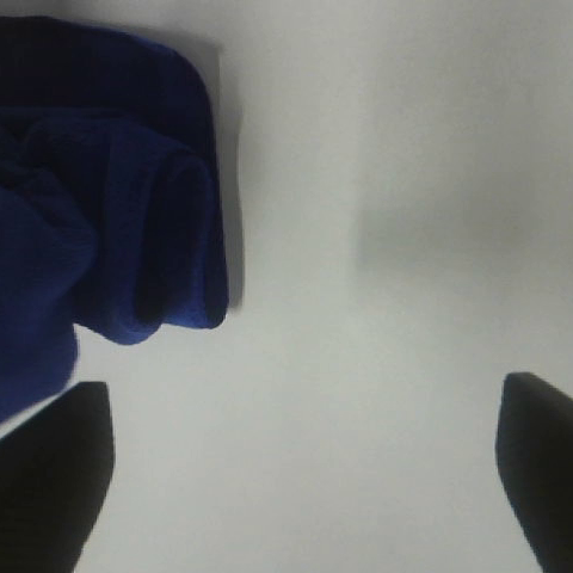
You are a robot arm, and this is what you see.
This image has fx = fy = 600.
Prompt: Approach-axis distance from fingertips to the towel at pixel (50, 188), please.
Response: 7.5 cm.

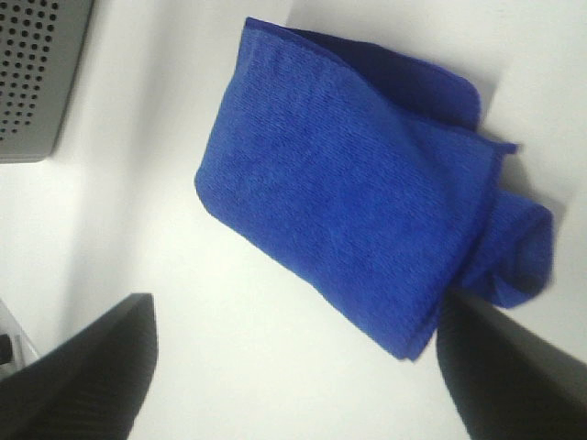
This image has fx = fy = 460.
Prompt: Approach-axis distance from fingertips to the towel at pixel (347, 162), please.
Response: 10.2 cm.

